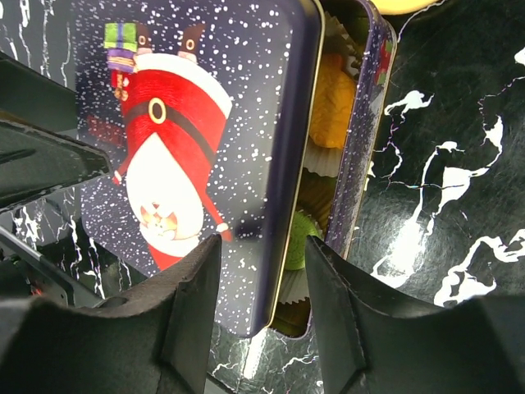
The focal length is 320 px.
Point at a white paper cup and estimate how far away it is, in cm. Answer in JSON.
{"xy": [318, 162], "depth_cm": 17.2}
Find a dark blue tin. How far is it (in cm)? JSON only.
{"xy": [367, 123], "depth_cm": 14.6}
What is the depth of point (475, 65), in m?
0.15
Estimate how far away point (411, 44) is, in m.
0.16
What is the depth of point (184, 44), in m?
0.14
